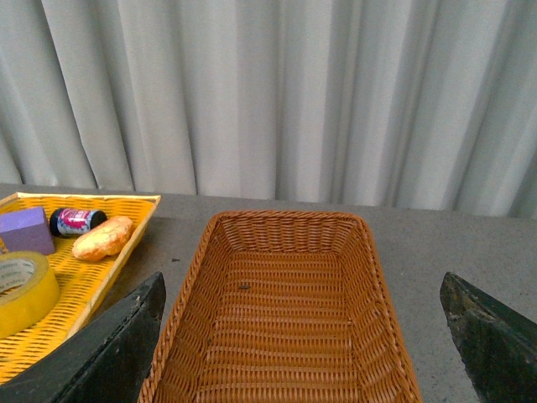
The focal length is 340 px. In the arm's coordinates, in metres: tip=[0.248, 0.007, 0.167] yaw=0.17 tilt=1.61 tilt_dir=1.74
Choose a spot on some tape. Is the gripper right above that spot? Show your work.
Tape: at (25, 306)
Going straight down, the gripper lands: below the image
Error right in the image ≈ -0.316 m
Error up in the image ≈ 0.224 m
Image right, in the arm's axes = (cos(yaw), sin(yaw)) = (cos(0.17), sin(0.17)) = (0.986, 0.169)
Image up, in the arm's axes = (-sin(yaw), cos(yaw)) = (-0.169, 0.986)
Move = error right × image right + error up × image up = -0.316 × (0.986, 0.169) + 0.224 × (-0.169, 0.986) = (-0.349, 0.167) m
Target = tip + move = (0.248, 0.007) + (-0.349, 0.167) = (-0.101, 0.174) m
Length of the move = √((-0.349)² + 0.167²) = 0.387 m
Lined up (within 0.02 m)? 0.387 ≥ 0.02, so no
